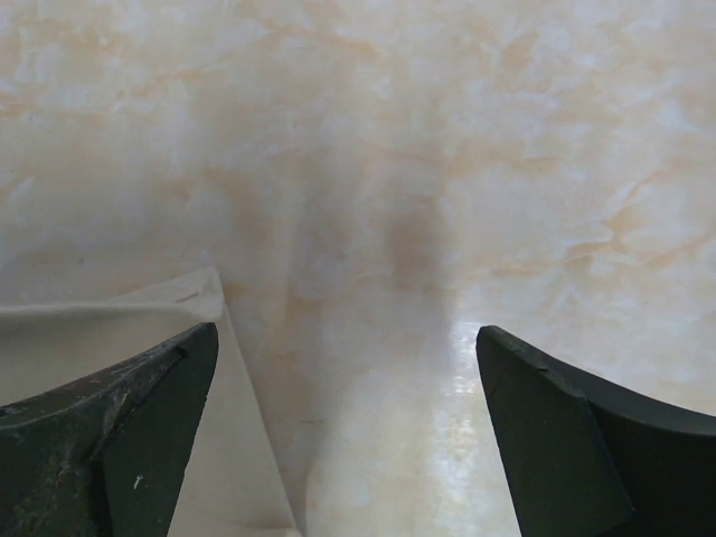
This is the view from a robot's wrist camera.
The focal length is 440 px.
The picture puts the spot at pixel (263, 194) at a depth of twenty-two centimetres.
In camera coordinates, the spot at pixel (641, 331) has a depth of twenty-one centimetres.
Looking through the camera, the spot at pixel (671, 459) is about six centimetres away.
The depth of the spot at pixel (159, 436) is eleven centimetres.
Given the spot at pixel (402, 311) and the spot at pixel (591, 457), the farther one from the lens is the spot at pixel (402, 311).
